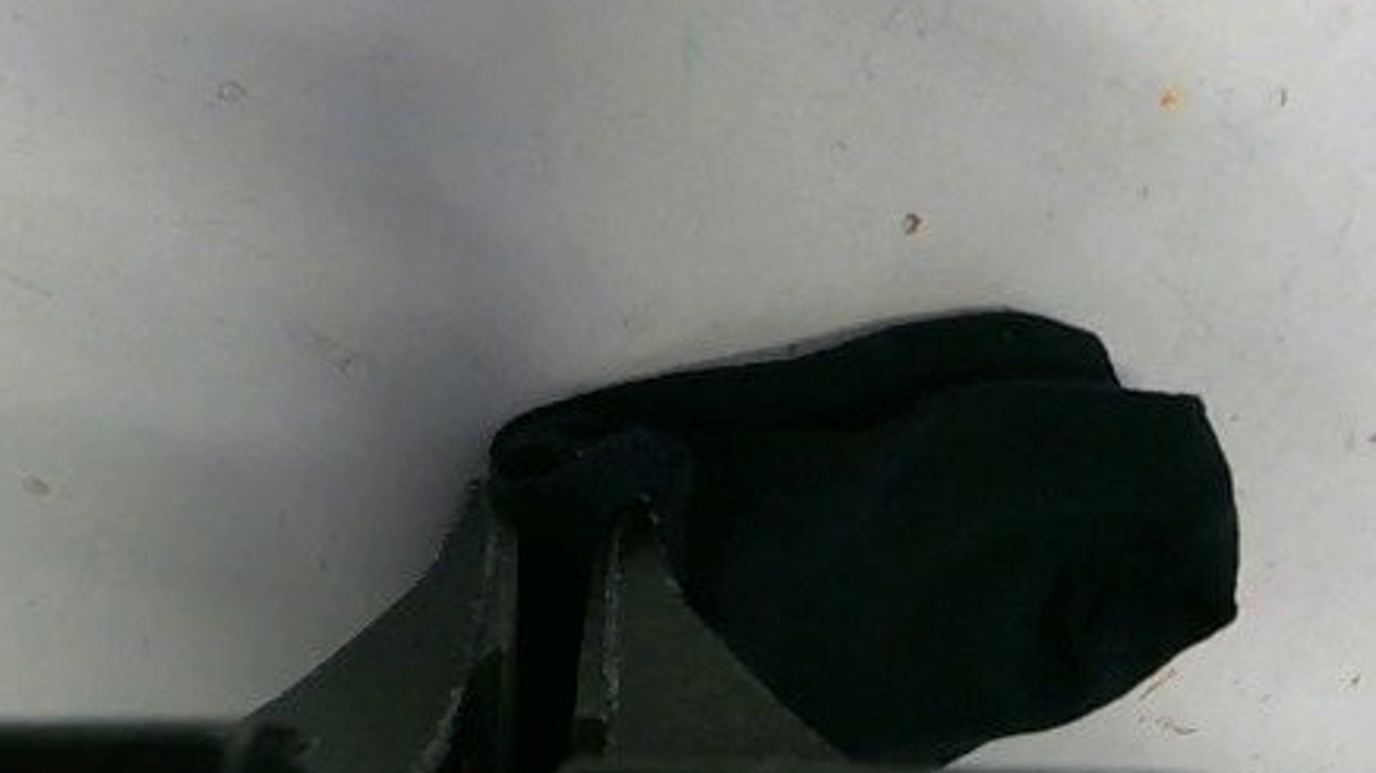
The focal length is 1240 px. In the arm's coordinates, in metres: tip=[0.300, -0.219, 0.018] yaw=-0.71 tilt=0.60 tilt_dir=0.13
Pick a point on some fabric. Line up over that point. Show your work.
Fabric: pixel (948, 534)
Going straight down, the gripper lands at: (540, 473)
Gap right in the image ≈ 0.058 m
Gap up in the image ≈ -0.019 m
Image right, in the arm's axes = (cos(yaw), sin(yaw)) = (cos(-0.71), sin(-0.71)) = (0.758, -0.652)
Image up, in the arm's axes = (-sin(yaw), cos(yaw)) = (0.652, 0.758)
Move = gap right * image right + gap up * image up = 0.058 * (0.758, -0.652) + (-0.019) * (0.652, 0.758) = (0.032, -0.052) m
New position = tip + move = (0.300, -0.219) + (0.032, -0.052) = (0.332, -0.271) m
Distance to move = sqrt(0.032^2 + (-0.052)^2) = 0.061 m
Lined up already (within 0.02 m)? 0.061 >= 0.02, so no
